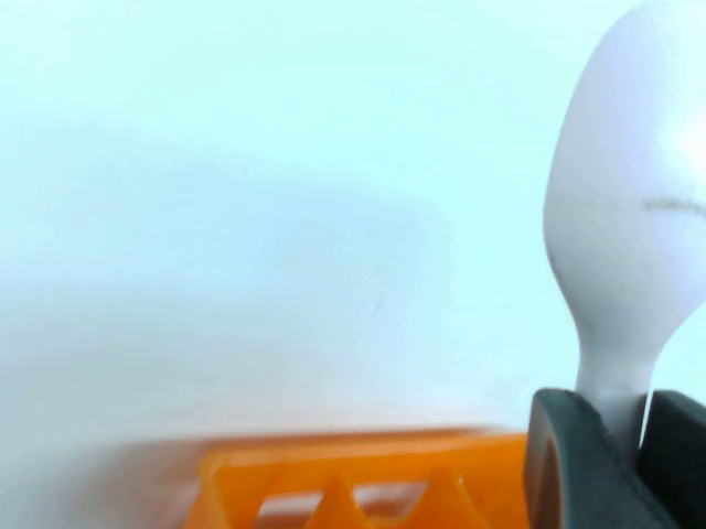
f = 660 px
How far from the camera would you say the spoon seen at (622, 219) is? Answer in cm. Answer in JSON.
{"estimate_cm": 11.0}
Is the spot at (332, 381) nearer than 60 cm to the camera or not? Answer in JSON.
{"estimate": true}
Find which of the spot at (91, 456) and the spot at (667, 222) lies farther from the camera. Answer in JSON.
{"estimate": "spot at (91, 456)"}
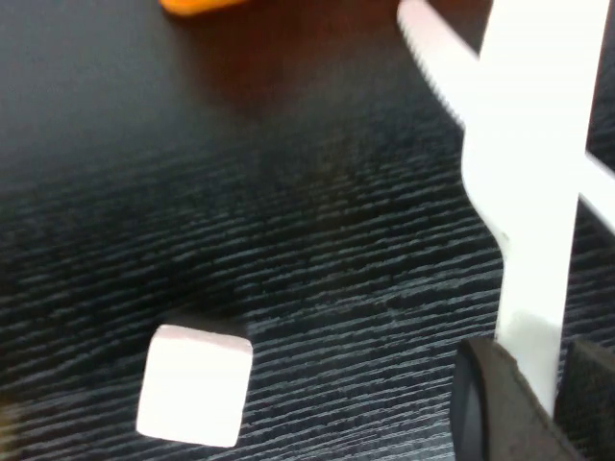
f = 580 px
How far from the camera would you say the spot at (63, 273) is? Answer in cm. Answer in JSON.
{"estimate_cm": 23.0}
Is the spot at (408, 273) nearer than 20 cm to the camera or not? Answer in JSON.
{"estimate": false}
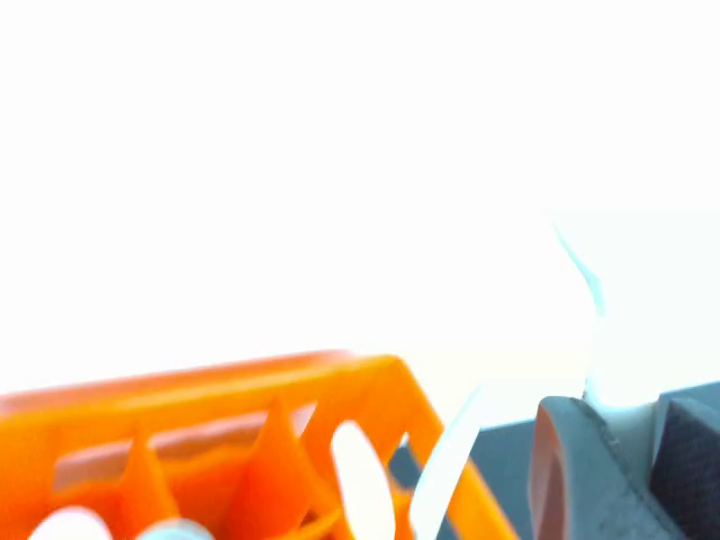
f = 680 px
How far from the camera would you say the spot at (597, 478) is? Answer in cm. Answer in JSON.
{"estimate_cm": 8.4}
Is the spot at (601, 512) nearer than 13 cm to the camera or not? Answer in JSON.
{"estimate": true}
